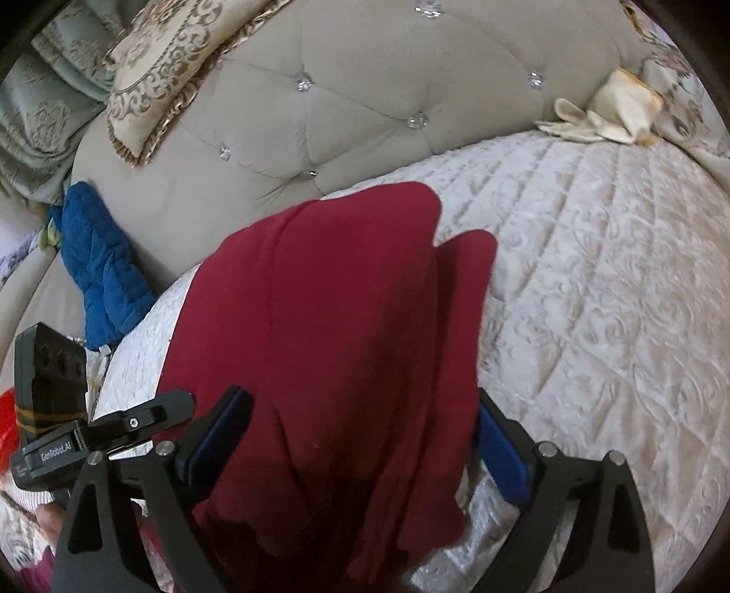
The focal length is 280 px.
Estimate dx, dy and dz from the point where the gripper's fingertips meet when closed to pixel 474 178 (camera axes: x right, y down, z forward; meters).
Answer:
(0.097, -0.144, 0.063)

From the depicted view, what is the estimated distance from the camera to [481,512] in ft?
0.25

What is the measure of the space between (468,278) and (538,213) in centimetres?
8.2

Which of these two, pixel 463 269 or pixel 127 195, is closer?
pixel 463 269

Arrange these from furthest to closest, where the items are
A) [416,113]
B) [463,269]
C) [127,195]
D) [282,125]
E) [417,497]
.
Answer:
[127,195] → [282,125] → [416,113] → [463,269] → [417,497]

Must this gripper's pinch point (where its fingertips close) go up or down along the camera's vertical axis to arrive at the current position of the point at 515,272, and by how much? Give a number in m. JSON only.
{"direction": "up", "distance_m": 0.057}

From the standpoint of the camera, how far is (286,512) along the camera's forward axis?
0.266 ft

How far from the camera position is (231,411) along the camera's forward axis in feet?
0.29

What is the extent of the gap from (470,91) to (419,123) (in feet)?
0.23

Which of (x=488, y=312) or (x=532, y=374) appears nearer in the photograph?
(x=532, y=374)

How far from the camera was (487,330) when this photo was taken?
0.399 feet

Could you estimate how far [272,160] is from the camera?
0.31 m

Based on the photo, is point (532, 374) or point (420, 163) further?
point (420, 163)

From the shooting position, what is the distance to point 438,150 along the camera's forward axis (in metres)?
0.27

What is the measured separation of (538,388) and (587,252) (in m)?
0.08

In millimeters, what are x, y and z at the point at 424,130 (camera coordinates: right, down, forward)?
(79, -201, 256)

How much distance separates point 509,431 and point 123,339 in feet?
2.97

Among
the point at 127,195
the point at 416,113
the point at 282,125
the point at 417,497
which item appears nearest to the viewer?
the point at 417,497

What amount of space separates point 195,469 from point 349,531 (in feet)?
0.20

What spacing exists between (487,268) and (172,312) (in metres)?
0.48

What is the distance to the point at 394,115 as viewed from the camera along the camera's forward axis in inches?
9.47

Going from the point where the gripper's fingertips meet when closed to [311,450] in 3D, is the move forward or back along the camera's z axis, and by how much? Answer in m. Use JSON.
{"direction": "back", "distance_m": 0.042}

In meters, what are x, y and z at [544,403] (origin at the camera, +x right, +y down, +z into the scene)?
(0.076, 0.037, 0.088)

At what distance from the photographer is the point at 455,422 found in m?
0.09

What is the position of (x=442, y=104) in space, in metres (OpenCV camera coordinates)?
(0.094, -0.217, 0.223)

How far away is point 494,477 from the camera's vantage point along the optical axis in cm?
7.2

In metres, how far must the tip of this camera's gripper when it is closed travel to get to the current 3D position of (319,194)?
0.29
